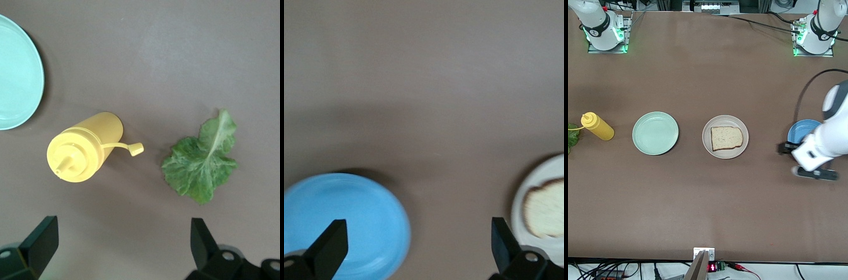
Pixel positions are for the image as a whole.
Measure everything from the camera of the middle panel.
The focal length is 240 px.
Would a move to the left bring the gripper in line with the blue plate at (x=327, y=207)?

yep

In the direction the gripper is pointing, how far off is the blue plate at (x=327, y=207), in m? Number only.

0.203

